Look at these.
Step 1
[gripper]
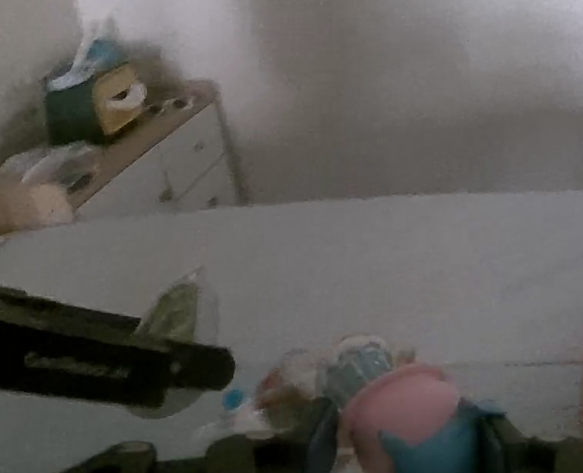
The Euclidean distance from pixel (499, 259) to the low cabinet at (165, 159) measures 0.731 meters.
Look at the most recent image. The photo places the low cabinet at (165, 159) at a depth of 1.051 meters.
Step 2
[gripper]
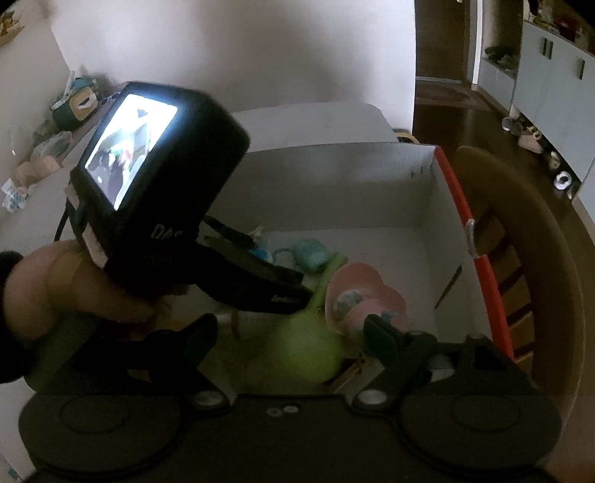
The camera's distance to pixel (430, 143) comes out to 1.437 meters.
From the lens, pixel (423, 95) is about 1.735 meters away.
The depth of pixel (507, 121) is 1.415 meters.
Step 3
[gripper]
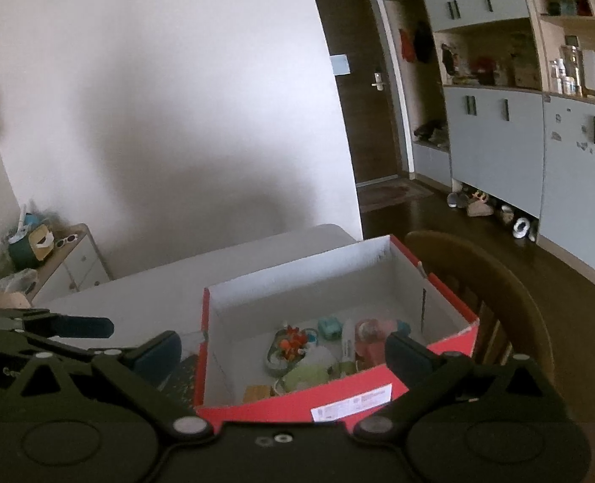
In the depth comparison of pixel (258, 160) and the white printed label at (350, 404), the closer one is the white printed label at (350, 404).
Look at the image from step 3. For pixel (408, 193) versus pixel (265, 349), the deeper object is pixel (408, 193).
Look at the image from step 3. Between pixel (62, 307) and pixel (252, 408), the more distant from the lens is pixel (62, 307).
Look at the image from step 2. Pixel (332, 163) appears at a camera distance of 0.213 meters.
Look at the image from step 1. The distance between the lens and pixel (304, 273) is 0.530 meters.
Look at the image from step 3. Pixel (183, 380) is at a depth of 0.351 meters.
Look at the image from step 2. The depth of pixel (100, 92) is 0.822 meters.
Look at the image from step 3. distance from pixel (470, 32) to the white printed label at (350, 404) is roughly 2.524 meters
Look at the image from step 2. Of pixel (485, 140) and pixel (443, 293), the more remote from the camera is pixel (485, 140).
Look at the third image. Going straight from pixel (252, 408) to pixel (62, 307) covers 0.666 meters.
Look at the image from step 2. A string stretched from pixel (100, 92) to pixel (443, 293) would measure 1.369 meters.
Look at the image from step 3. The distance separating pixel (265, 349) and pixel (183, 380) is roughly 0.114 meters.
